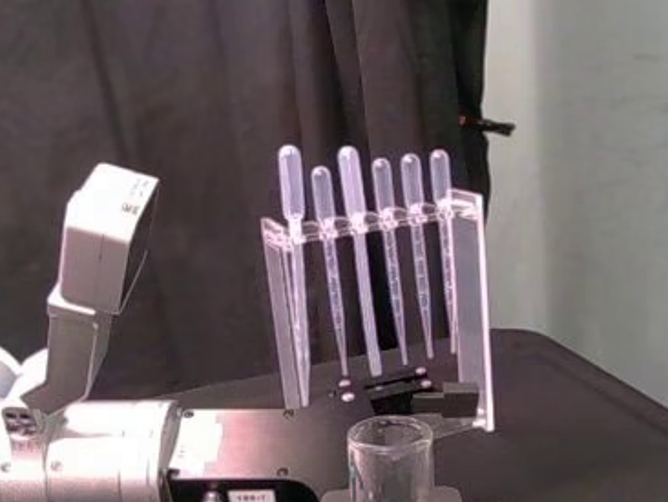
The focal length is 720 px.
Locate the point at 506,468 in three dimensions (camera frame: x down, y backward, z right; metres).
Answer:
(0.161, -0.526, 0.127)

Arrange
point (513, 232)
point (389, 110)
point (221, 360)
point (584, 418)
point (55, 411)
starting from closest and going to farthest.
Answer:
1. point (55, 411)
2. point (584, 418)
3. point (389, 110)
4. point (221, 360)
5. point (513, 232)

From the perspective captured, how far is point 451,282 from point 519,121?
2.781 ft

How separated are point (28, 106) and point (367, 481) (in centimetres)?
114.7

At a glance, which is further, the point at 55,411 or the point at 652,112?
the point at 652,112

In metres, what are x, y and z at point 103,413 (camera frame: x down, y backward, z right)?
(0.076, -0.335, -0.108)

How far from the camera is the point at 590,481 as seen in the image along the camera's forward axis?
49.7cm

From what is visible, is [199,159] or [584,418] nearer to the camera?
[584,418]

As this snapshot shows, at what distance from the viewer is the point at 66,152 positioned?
3.834ft

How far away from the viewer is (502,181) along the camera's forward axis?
4.743 ft

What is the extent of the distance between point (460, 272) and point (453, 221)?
0.04 m

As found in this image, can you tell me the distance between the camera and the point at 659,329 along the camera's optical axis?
1.03 meters

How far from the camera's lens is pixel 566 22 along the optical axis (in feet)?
3.75

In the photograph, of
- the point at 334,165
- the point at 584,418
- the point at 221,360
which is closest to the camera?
the point at 584,418

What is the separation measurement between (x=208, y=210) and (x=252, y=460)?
929 mm

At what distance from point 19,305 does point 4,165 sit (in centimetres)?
23.5

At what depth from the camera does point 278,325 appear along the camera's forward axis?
531 millimetres

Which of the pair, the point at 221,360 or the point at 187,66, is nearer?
the point at 187,66

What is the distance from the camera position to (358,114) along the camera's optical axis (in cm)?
100.9

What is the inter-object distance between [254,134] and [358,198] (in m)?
0.66

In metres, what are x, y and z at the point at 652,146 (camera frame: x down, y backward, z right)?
(-0.145, -0.988, 0.442)

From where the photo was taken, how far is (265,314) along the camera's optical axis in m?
1.28

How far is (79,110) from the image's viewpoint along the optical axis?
1.16m
